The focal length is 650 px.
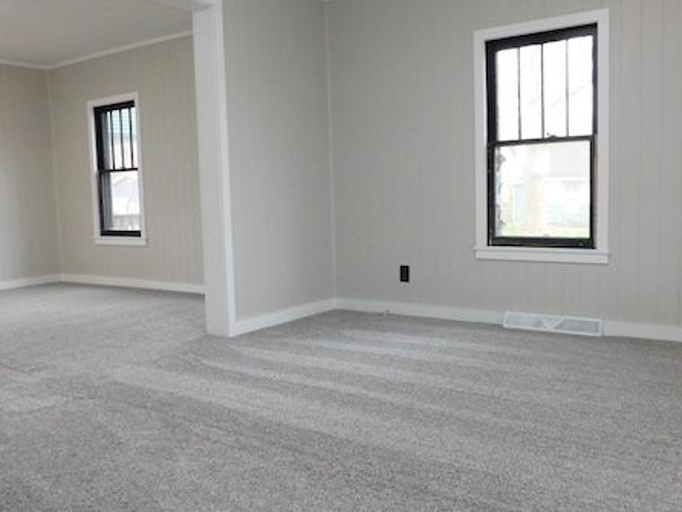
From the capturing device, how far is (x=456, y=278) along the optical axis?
4.92m

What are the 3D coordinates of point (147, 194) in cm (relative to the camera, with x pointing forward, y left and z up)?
(694, 209, 66)

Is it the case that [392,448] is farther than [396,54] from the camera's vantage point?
No

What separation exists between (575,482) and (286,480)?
3.15ft

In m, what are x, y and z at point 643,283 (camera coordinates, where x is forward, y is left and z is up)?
(4.23, -1.91, -0.17)

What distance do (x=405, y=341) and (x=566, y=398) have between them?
53.1 inches

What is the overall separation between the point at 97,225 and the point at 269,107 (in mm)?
3494

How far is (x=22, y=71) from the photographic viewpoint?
743 centimetres

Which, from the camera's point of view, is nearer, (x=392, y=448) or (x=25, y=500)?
(x=25, y=500)

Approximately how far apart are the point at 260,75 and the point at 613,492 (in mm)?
3661

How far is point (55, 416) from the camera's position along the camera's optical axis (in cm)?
291

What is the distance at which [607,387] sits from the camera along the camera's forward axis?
3229 millimetres

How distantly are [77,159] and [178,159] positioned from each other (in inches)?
66.2

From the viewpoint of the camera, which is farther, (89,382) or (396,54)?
(396,54)

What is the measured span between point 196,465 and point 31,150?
6.38 m

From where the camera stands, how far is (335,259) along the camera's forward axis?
5531mm

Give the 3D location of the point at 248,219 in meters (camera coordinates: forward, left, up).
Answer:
(4.68, 0.67, 0.27)

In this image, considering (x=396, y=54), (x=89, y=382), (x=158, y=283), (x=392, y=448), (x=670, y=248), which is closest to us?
(x=392, y=448)

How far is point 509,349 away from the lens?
4025mm

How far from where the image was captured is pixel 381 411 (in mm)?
2929

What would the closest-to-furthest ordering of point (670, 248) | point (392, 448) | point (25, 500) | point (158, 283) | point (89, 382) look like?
1. point (25, 500)
2. point (392, 448)
3. point (89, 382)
4. point (670, 248)
5. point (158, 283)

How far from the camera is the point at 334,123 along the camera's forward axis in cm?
542

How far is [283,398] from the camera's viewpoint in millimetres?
3131
